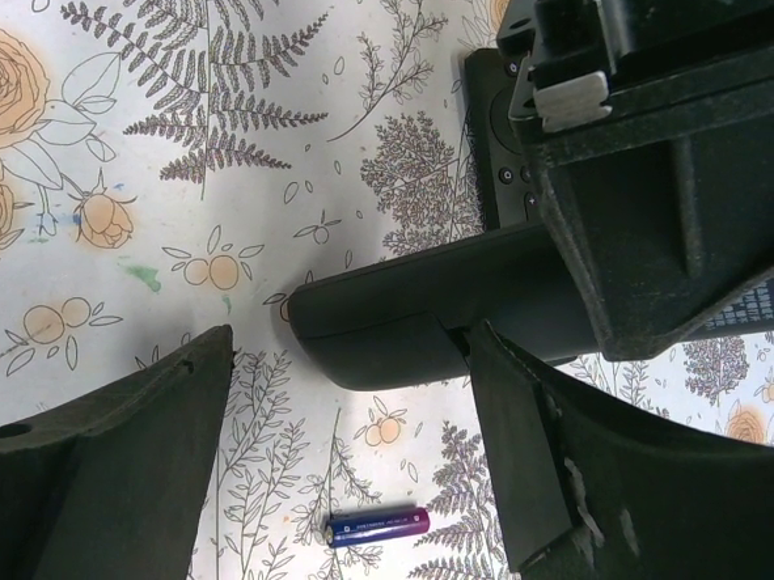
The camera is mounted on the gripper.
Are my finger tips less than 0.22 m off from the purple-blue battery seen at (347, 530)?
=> Yes.
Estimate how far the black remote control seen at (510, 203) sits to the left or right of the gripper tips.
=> Right 0.071 m.
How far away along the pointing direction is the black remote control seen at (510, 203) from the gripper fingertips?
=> Approximately 0.092 m.
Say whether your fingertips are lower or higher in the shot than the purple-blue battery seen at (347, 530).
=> Higher.
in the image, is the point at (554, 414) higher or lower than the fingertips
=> Lower.
